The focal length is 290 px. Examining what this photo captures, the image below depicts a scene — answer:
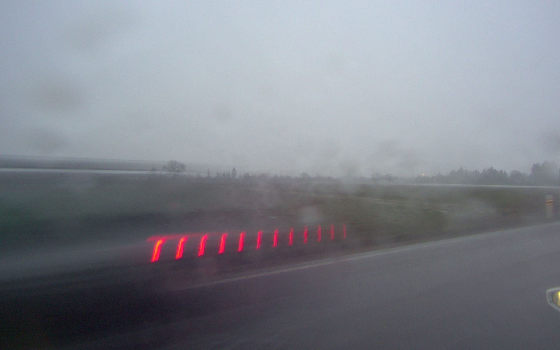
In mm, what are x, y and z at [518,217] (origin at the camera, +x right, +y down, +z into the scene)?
(10322, 1672, 12526)

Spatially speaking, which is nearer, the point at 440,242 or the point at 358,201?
the point at 358,201

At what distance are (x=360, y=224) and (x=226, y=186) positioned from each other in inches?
53.6

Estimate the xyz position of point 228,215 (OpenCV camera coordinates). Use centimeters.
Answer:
(-42, 28, 222)

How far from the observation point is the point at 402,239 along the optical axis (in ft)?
27.3

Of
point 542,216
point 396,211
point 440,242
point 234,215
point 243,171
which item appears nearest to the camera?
point 234,215

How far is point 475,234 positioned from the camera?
8.73 metres

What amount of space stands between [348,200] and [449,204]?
111 feet

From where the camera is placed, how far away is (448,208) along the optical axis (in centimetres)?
2660

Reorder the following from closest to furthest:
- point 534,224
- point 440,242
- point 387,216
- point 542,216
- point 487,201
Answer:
1. point 440,242
2. point 534,224
3. point 542,216
4. point 387,216
5. point 487,201

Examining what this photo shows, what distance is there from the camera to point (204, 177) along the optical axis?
2.20 m

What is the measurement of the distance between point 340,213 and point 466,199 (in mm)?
38477

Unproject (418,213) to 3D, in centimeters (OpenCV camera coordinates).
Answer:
(1162, 302, 2455)

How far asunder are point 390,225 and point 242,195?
16.7 m

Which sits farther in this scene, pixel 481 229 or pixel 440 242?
pixel 481 229

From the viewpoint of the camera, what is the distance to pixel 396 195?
143 feet

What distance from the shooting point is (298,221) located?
251 cm

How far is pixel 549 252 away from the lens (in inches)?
234

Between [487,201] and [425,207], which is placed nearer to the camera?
[425,207]

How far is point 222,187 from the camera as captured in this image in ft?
7.05

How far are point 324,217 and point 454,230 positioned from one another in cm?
901

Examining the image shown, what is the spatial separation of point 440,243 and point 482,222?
16.4 ft

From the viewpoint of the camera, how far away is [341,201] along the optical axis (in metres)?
2.84
